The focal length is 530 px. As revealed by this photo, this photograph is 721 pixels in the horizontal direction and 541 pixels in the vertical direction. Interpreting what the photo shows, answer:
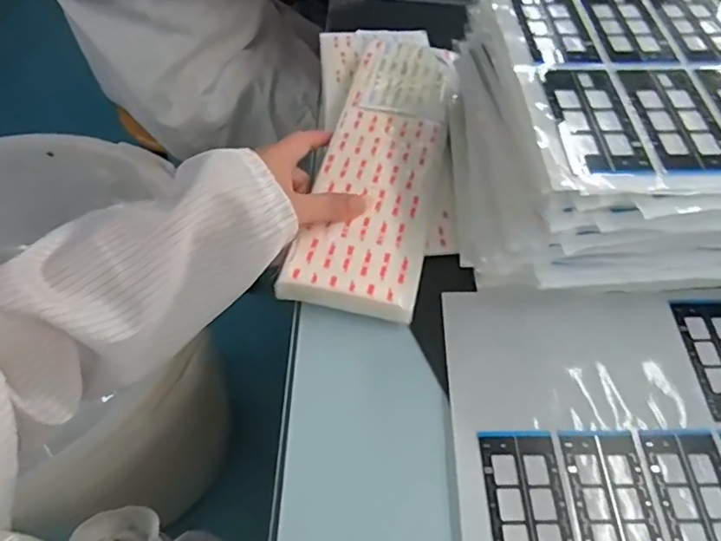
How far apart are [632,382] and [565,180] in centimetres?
16.3

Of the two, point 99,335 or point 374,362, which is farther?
point 374,362

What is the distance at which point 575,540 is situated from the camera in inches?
11.82

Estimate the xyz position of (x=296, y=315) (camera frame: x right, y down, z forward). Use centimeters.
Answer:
(-4.6, 3.2, 38.6)

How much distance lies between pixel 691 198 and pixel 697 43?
13.7 centimetres

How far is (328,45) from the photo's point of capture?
0.541 m

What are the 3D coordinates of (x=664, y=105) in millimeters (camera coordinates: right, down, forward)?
(183, -99, 320)

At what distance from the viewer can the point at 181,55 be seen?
0.762 metres

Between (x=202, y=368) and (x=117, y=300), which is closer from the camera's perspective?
(x=117, y=300)

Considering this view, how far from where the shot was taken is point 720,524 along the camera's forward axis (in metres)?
0.305

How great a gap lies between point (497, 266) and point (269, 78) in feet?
1.902

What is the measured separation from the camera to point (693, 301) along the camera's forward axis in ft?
1.268

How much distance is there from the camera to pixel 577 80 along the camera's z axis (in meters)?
0.330

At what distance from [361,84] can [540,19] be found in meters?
0.164

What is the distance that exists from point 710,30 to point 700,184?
150mm

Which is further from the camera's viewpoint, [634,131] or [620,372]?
[620,372]

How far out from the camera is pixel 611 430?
0.337 m

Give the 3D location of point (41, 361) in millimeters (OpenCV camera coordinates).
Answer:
(-200, 57, 332)

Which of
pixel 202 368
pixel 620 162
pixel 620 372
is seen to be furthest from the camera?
pixel 202 368

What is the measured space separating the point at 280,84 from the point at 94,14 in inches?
10.55

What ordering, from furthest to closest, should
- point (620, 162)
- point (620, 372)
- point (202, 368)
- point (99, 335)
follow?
point (202, 368) → point (620, 372) → point (99, 335) → point (620, 162)

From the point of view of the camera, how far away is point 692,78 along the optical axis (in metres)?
0.333

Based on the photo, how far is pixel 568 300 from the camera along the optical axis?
389 mm
